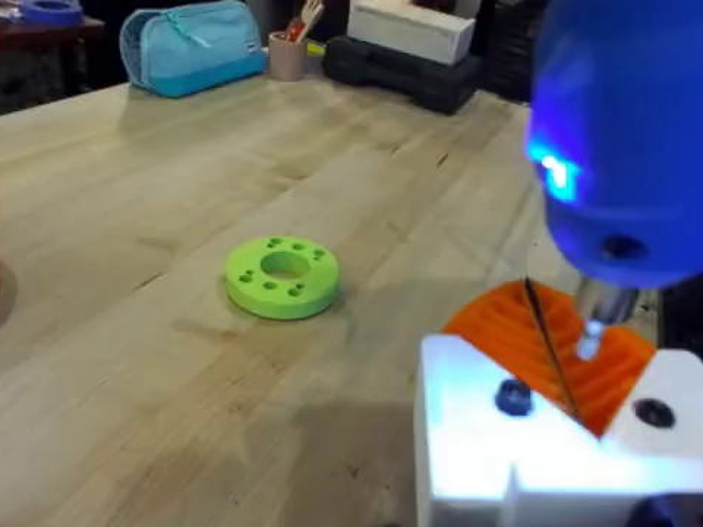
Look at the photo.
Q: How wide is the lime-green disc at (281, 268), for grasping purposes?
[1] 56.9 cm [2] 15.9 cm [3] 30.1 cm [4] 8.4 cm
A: 4
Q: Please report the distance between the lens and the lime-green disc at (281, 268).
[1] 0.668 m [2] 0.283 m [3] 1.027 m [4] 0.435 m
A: 4
